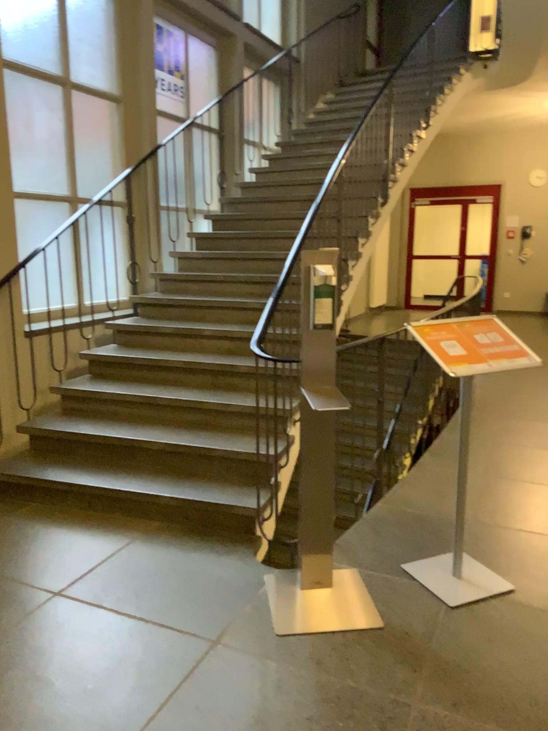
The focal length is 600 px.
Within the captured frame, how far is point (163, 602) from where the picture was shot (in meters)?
2.32

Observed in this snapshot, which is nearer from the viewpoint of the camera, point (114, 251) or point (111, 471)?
point (111, 471)

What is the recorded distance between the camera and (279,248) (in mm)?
4746

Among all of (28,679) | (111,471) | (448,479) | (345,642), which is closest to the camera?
(28,679)

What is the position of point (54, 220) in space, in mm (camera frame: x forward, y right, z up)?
(4027, -1464, 921)

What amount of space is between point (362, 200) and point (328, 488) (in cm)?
291

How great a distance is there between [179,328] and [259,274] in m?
0.78

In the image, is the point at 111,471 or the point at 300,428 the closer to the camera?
the point at 300,428

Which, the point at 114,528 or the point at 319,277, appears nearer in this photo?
the point at 319,277

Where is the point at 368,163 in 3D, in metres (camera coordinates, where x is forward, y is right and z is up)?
(4.68, 0.74, 1.51)

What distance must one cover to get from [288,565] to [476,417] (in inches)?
99.4

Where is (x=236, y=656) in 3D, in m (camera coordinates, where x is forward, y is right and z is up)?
(2.01, -0.12, -1.00)

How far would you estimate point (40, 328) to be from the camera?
3822mm

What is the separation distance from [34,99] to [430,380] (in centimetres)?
310

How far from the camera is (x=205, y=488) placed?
10.0 ft

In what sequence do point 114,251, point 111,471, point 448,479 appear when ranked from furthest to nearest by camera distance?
point 114,251, point 448,479, point 111,471

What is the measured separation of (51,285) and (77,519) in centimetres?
167

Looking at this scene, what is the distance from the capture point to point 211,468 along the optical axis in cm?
320

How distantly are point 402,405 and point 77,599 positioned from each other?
79.1 inches

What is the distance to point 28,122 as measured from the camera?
3.82 m

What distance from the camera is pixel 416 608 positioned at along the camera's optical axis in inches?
90.0

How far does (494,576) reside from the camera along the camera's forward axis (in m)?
2.50

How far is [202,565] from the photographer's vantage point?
2.60 m
